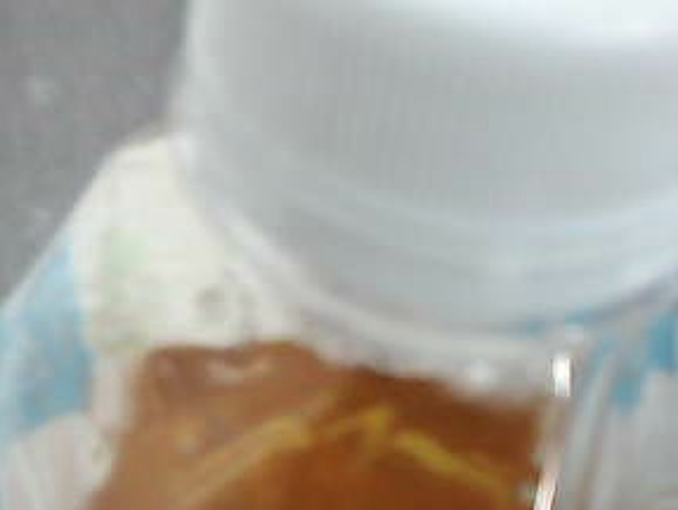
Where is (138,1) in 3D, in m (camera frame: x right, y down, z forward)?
(-0.098, -0.124, 0.520)

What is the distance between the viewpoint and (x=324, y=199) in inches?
10.31

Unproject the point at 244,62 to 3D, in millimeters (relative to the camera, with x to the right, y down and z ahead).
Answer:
(-26, -53, 294)

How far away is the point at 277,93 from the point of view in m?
0.282

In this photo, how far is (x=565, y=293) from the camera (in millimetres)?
304

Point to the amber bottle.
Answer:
(440,369)

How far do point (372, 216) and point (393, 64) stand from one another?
3.9 cm

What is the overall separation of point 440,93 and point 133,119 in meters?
0.244

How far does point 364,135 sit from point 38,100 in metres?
0.286

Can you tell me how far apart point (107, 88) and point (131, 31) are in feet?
0.109

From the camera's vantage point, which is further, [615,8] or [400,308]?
[615,8]

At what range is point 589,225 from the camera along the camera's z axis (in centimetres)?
32.1

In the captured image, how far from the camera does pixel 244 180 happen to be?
0.276 m

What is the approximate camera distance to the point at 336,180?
263 mm

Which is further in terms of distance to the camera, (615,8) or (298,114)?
(615,8)

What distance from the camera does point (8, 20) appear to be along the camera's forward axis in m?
0.529

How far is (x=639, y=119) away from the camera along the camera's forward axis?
345 mm
